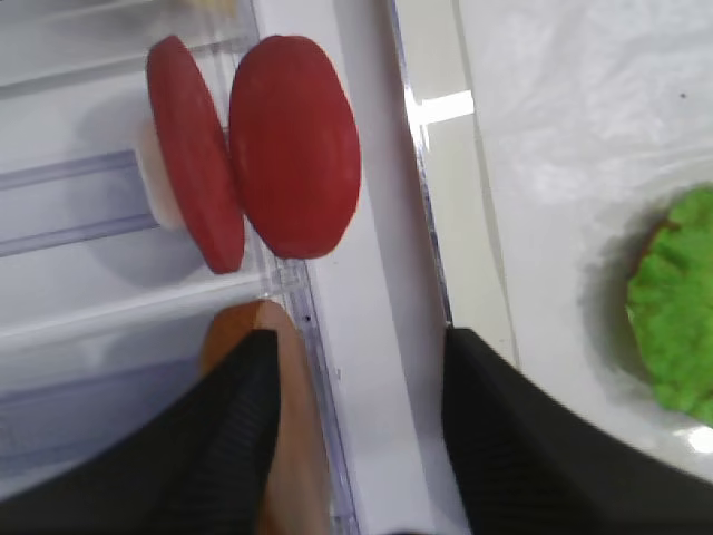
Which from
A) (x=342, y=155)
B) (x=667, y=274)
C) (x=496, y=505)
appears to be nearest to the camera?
(x=496, y=505)

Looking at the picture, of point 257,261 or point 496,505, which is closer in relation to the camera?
point 496,505

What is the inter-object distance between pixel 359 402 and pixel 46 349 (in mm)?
146

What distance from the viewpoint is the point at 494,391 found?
0.088 m

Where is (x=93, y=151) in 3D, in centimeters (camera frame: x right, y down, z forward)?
(-11.8, -4.1, 24.5)

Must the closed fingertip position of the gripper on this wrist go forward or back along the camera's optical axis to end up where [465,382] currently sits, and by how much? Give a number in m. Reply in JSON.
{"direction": "back", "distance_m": 0.021}

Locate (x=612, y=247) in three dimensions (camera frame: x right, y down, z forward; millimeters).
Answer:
(117, 3, 253)

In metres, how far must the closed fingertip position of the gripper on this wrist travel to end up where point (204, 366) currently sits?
0.068

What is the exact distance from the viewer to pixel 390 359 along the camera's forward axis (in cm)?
25.8

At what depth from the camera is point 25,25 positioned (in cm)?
23.9

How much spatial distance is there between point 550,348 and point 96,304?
0.211 m

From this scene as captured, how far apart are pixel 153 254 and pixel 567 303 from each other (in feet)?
0.631

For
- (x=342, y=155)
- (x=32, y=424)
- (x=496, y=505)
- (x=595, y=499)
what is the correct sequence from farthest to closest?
(x=32, y=424) > (x=342, y=155) > (x=496, y=505) > (x=595, y=499)

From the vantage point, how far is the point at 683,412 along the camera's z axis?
0.240 metres

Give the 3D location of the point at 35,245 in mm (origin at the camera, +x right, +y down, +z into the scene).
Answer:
(-145, 2, 248)

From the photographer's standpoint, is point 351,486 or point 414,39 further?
point 351,486

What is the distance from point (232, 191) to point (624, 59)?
0.602ft

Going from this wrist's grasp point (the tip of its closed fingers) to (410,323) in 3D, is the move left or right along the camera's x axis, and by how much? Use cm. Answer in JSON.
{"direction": "right", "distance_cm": 2.4}

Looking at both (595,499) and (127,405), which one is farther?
(127,405)

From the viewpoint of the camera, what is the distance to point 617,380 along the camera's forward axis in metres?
0.259

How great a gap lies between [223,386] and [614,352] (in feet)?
0.727

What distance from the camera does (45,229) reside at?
0.247 metres

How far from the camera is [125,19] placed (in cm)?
24.1

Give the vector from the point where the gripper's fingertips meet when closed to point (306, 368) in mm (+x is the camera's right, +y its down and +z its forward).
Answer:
(-24, 28, 121)

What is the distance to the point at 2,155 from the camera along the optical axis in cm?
24.4

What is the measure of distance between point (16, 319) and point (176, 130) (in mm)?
149

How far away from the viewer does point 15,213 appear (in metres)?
0.246
